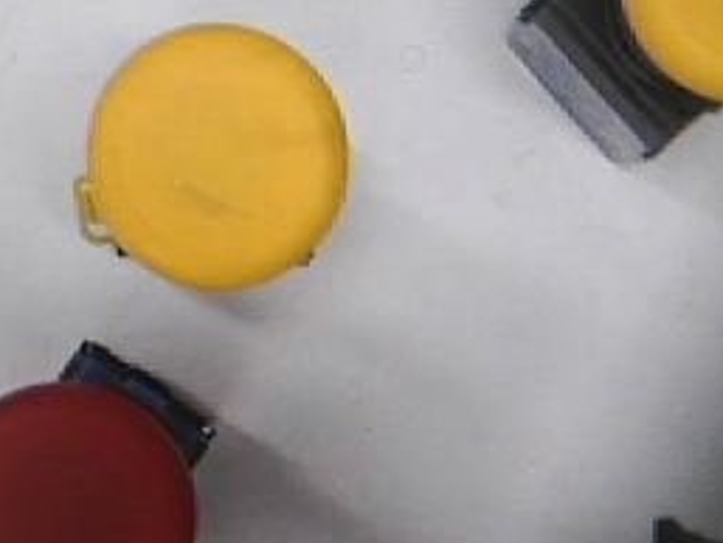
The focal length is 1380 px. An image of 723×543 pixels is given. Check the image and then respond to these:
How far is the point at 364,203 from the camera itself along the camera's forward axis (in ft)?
0.907

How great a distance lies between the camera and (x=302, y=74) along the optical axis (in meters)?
0.202

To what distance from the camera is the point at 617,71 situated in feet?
0.802

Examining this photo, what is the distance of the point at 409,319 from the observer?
0.908 feet

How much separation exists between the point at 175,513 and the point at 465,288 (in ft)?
0.320

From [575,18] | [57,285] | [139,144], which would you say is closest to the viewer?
[139,144]

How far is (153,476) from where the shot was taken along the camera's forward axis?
7.81 inches

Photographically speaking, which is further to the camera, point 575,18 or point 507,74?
point 507,74

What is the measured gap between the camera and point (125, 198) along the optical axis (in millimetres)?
197

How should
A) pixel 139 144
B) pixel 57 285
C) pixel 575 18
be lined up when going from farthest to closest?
pixel 57 285
pixel 575 18
pixel 139 144

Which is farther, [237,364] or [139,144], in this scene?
[237,364]

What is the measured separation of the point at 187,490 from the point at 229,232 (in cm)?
3.9

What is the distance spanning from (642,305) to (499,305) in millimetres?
29

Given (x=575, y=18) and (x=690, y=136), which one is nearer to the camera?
(x=575, y=18)

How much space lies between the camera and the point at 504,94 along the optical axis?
0.280m

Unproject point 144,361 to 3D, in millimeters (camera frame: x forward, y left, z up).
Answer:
(271, 43, -18)

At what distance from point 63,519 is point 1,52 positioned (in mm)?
111

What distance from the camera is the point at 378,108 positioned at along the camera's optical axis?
10.92 inches

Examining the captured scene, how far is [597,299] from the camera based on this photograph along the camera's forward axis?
281 mm

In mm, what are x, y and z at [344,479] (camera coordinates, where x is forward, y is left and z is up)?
(275, 3, -42)

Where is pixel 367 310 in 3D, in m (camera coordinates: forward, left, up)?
(0.276, -0.001, -0.008)

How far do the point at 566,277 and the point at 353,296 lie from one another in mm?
43

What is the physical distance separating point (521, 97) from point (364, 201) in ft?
0.125
